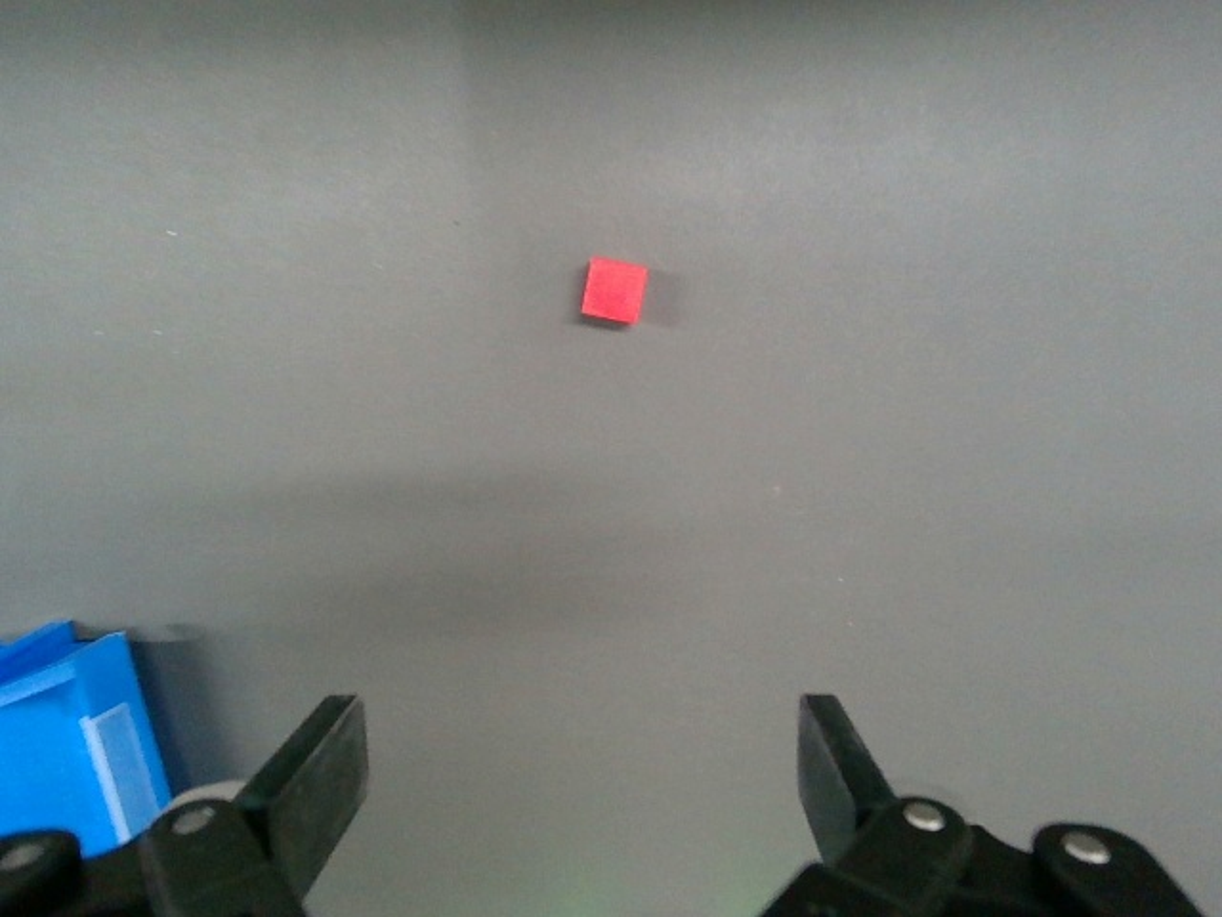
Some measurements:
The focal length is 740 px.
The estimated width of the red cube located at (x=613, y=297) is 4 cm.
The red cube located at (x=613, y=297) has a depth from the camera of 47 cm.
